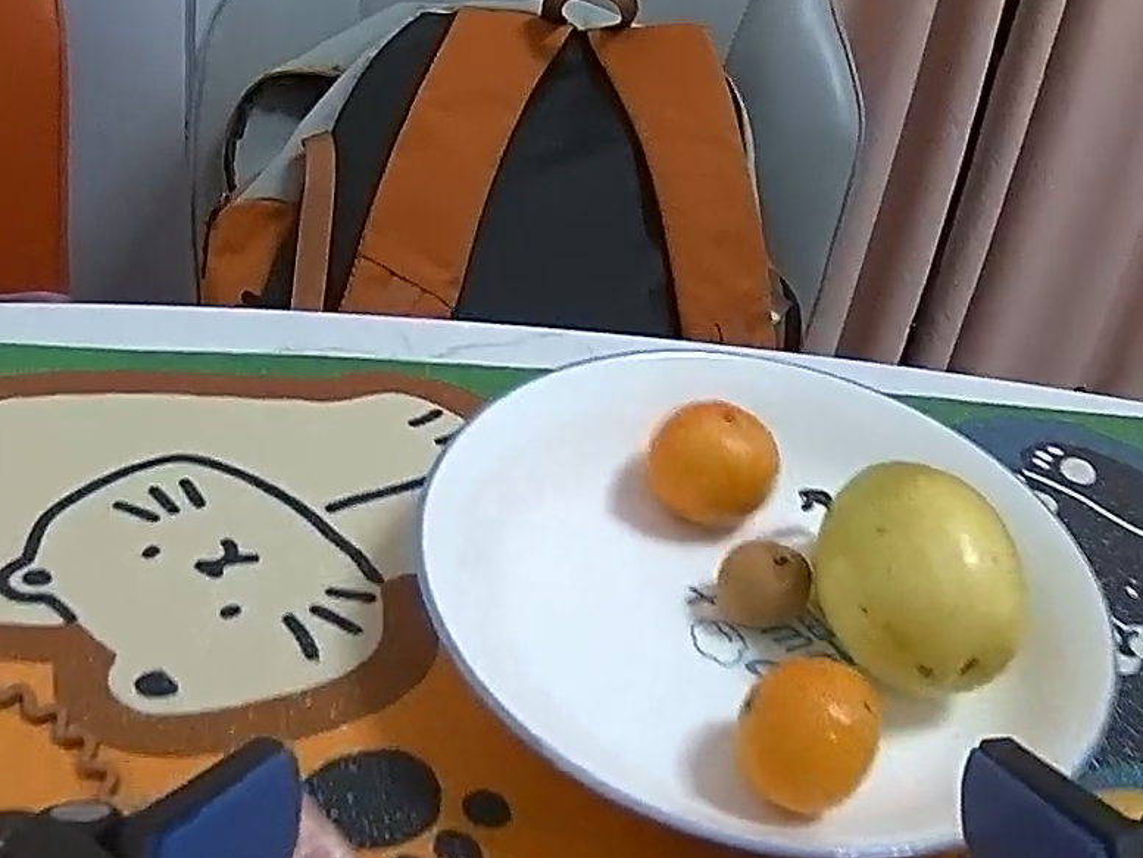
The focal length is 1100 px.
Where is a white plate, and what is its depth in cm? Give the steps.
Location: (561, 582)
Opposite edges: (427, 485), (1104, 727)
Span in the image = sqrt((1104 - 427)**2 + (727 - 485)**2) = 719 px
Actual span ~ 20.5 cm
Depth = focal length * actual span / span in the image = 1100 * 20.5 / 719 = 31.4 cm
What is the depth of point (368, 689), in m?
0.302
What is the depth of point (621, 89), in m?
0.692
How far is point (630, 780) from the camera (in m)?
0.260
